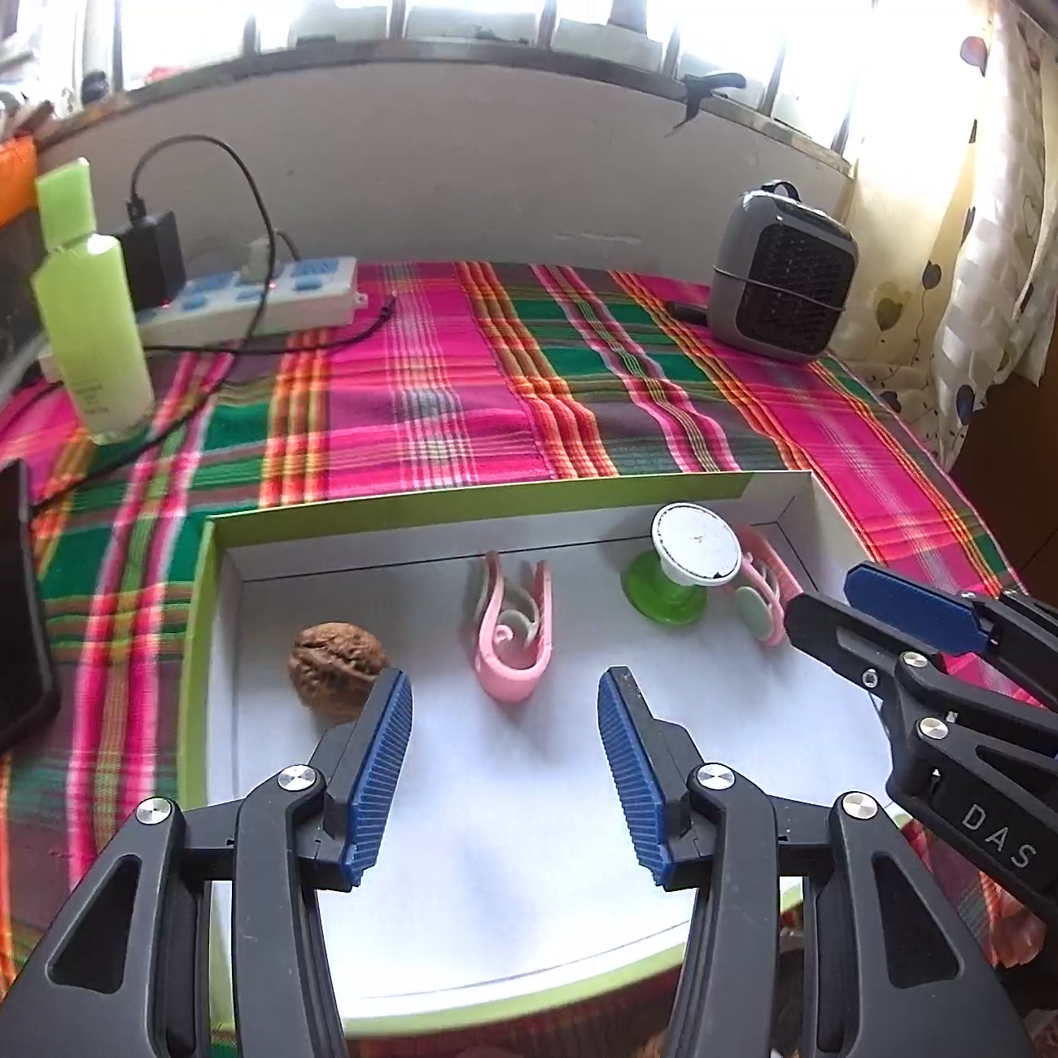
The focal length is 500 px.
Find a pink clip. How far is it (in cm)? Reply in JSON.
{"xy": [514, 637], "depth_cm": 15.1}
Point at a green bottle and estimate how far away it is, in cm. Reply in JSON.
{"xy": [121, 380], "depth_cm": 19.0}
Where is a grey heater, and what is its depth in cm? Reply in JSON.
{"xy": [786, 262], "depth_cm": 27.7}
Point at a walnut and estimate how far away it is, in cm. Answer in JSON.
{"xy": [334, 662], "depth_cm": 12.9}
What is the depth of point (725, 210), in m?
0.443
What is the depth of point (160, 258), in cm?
23.3
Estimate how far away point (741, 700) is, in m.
0.160
